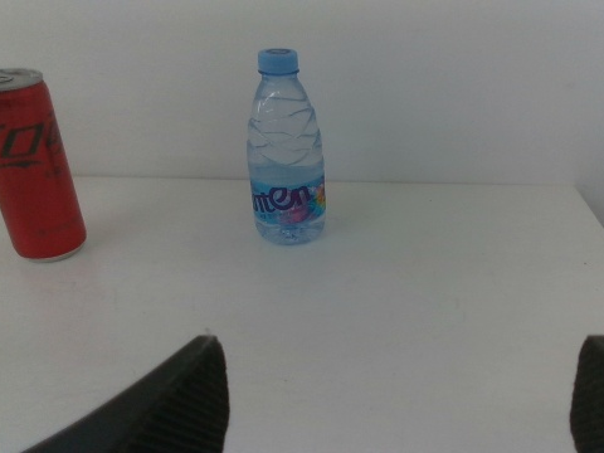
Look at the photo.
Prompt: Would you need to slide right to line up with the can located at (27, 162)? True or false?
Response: false

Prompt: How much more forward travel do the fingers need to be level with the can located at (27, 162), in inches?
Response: 13.0 in

